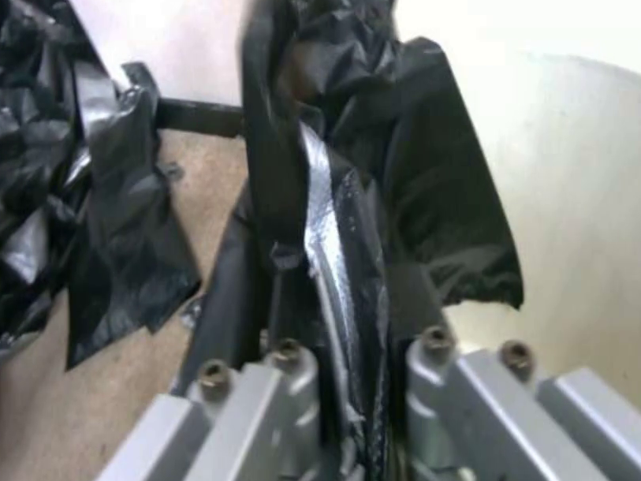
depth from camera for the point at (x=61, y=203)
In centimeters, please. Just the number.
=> 57.8
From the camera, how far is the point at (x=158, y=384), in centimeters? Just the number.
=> 47.8
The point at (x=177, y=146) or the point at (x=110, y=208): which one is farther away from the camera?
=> point at (x=177, y=146)
